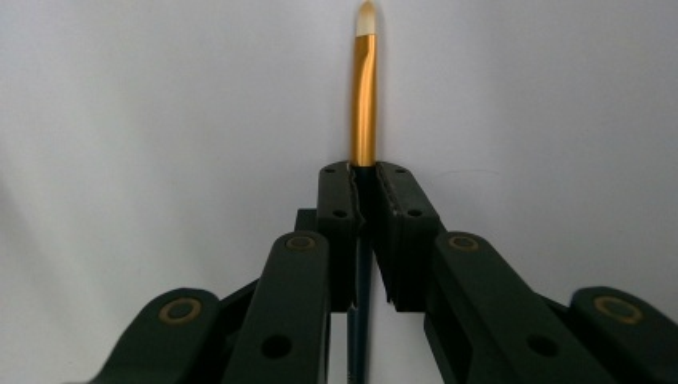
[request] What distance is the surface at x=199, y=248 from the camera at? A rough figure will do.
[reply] Approx. 12 cm
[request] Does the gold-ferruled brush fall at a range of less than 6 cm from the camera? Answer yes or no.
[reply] No
